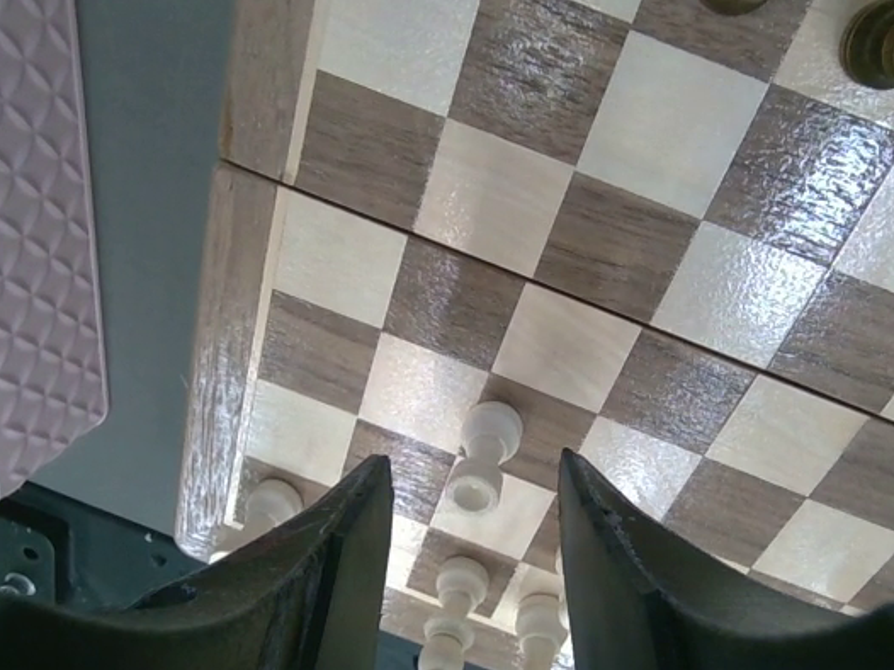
If I'm looking through this camera, how far away is the pinkish tray seen at (26, 340)? Reply in plain English.
=> The depth of the pinkish tray seen at (26, 340) is 188 millimetres.
I need to line up with the pinkish tray seen at (26, 340). How far sideways? Reply in plain English.
=> I need to move sideways to line up with the pinkish tray seen at (26, 340), and the move is 129 millimetres to the left.
